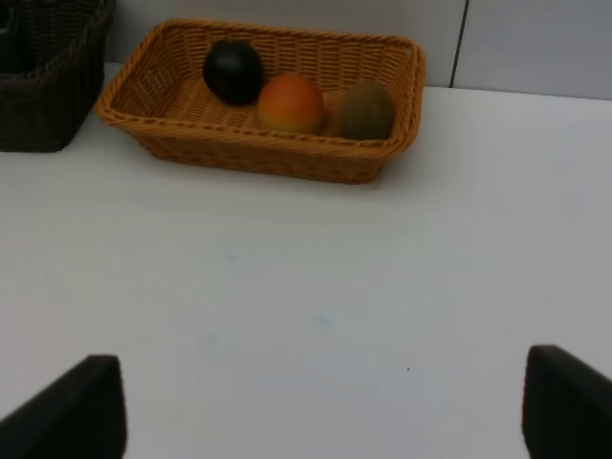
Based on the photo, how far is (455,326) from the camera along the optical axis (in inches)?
17.43

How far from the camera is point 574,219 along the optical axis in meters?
0.518

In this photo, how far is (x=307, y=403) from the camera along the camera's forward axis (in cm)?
40.1

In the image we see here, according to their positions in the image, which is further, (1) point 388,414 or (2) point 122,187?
(2) point 122,187

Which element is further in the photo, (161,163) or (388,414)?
(161,163)

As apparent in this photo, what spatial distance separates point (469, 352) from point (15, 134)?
0.462 meters

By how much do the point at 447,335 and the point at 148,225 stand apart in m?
0.272

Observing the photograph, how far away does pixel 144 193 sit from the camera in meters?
0.547

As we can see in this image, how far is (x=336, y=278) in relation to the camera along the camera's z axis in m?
0.475

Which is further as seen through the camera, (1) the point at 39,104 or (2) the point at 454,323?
(1) the point at 39,104

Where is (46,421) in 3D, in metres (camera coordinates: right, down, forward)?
(-0.038, 0.028, 0.086)

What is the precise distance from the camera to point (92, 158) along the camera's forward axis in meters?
0.584

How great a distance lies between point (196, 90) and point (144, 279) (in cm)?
26.7

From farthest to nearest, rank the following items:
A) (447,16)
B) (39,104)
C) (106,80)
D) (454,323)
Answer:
(106,80)
(447,16)
(39,104)
(454,323)

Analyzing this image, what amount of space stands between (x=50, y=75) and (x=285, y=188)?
0.233 metres

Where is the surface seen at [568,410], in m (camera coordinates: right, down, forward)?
(0.042, 0.029, 0.096)

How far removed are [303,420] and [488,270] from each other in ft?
0.651

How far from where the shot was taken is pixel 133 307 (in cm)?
45.8

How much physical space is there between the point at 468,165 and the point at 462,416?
0.860 feet

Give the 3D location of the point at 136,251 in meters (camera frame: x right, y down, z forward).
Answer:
(-0.147, 0.017, 0.498)

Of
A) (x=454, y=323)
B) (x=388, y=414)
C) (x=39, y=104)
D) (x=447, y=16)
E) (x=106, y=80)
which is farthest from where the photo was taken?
(x=106, y=80)

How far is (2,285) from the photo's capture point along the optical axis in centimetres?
47.4

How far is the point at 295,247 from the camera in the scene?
19.67 inches
